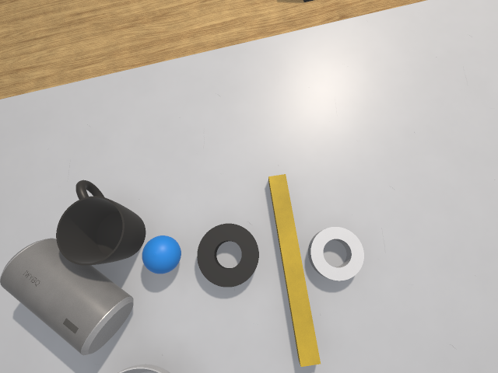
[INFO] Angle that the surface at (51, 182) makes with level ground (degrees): 0
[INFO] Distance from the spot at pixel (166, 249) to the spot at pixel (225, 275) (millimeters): 72
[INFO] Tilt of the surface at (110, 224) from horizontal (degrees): 0
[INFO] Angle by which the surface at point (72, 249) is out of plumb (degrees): 2
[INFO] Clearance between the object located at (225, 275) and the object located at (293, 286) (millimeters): 26
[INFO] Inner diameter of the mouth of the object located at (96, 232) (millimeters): 67
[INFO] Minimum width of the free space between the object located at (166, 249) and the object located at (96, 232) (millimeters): 11
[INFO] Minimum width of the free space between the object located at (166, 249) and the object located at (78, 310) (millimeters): 32
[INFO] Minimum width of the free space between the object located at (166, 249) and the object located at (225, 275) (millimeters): 19
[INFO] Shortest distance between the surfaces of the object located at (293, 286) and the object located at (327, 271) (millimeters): 11
